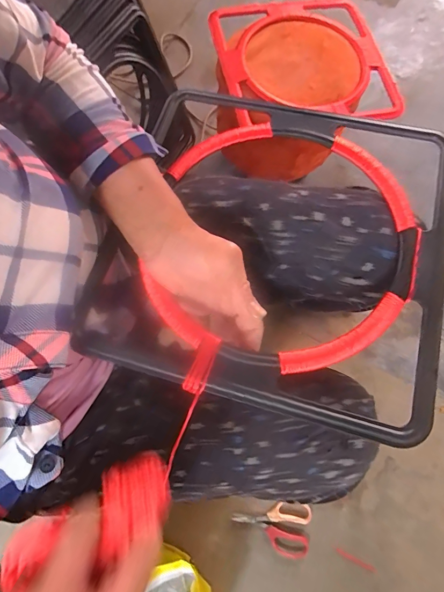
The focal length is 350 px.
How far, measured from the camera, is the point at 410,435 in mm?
277

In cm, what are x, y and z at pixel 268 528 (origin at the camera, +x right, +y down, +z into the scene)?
(8.8, 43.5, 66.0)

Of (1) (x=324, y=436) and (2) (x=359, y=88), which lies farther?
(2) (x=359, y=88)

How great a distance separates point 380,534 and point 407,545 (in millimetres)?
56

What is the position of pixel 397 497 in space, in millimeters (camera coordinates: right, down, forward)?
(338, 386, 673)

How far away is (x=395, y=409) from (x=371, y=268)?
483 millimetres

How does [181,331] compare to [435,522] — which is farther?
[435,522]

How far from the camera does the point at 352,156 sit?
1.186ft

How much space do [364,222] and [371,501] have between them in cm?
59.4

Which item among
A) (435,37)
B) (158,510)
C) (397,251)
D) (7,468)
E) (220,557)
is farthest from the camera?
(435,37)

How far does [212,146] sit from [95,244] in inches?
6.58

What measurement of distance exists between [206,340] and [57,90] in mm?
255

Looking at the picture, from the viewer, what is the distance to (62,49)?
0.30m

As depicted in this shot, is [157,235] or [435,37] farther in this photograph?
[435,37]

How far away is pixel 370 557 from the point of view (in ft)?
2.16

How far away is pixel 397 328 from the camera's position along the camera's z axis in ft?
2.62

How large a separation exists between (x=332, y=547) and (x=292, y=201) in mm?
658

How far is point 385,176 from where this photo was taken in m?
0.35

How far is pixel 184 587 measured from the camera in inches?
20.09

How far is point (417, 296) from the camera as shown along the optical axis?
0.32m

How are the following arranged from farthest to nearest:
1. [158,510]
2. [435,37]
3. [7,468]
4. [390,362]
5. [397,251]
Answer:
[435,37] > [390,362] > [397,251] > [7,468] > [158,510]

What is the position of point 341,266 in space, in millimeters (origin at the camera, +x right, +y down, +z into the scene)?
(121, -30, 346)

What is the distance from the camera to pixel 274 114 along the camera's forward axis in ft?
1.30
